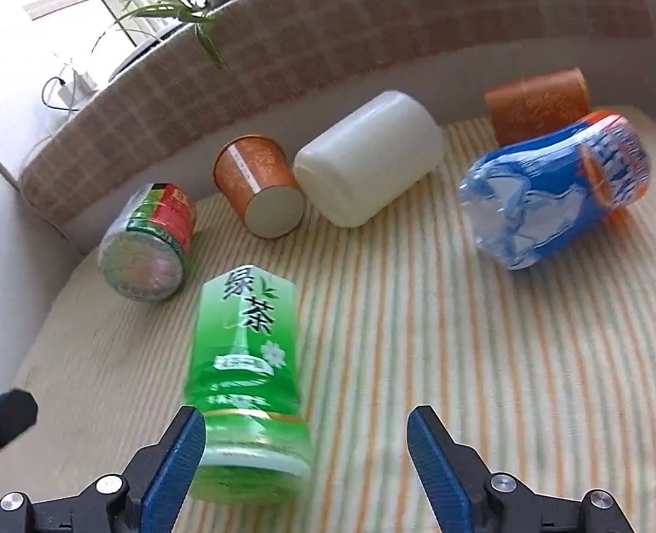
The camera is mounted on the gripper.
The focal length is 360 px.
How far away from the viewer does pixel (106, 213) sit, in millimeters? 499 mm.
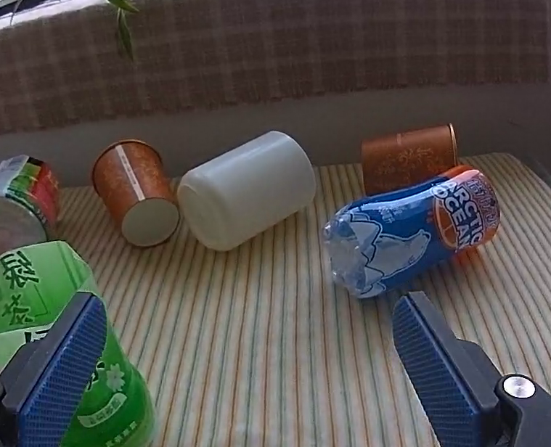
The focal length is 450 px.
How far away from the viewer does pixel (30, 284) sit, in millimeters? 189 mm.
